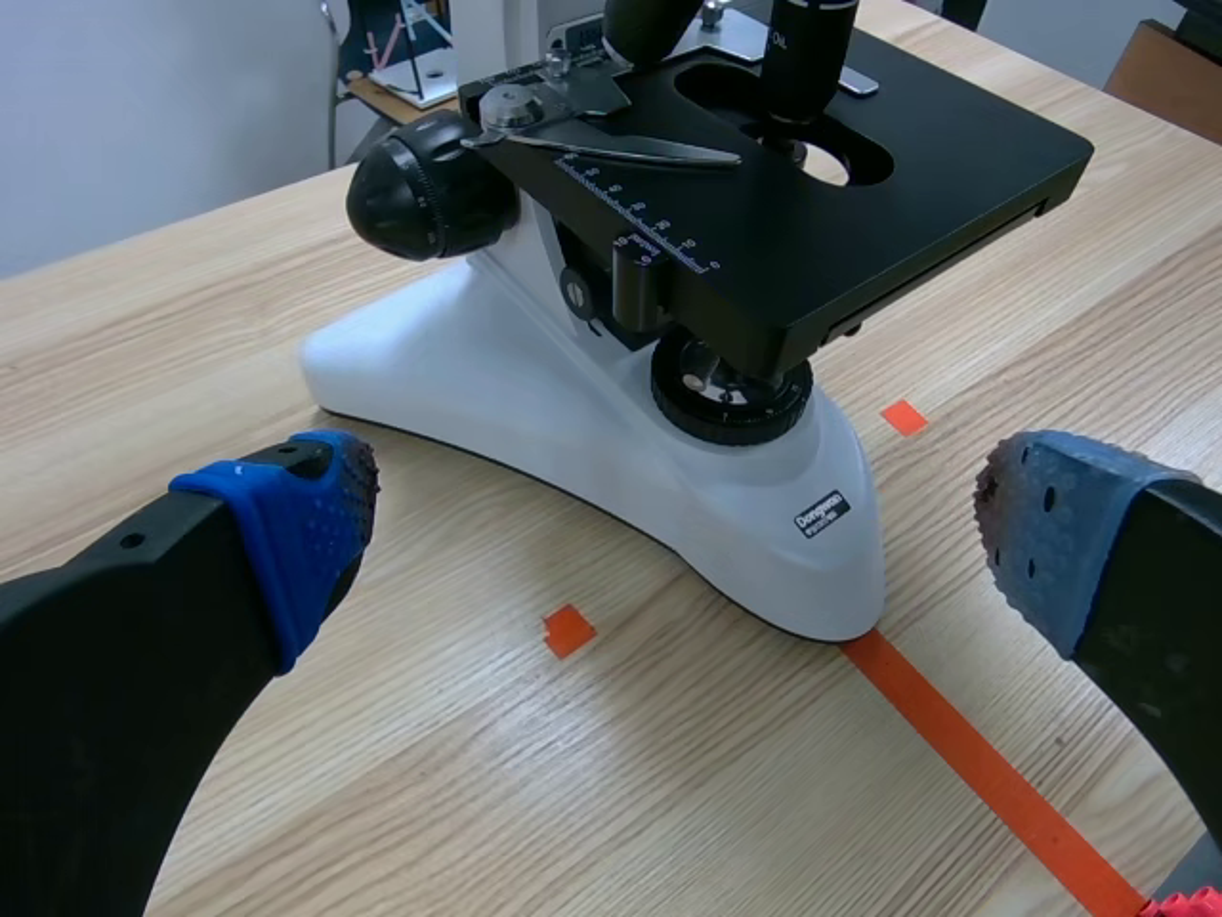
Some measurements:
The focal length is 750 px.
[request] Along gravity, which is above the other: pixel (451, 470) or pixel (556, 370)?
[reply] Pixel (556, 370).
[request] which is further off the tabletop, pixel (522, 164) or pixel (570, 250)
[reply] Pixel (522, 164).
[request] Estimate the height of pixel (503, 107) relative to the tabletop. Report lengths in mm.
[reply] 193 mm.
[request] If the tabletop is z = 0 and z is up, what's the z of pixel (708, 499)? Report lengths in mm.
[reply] 62 mm.
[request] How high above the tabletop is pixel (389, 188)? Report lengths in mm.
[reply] 137 mm.
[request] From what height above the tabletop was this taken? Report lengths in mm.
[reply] 300 mm.
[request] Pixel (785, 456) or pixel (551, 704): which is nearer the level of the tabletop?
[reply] Pixel (551, 704).
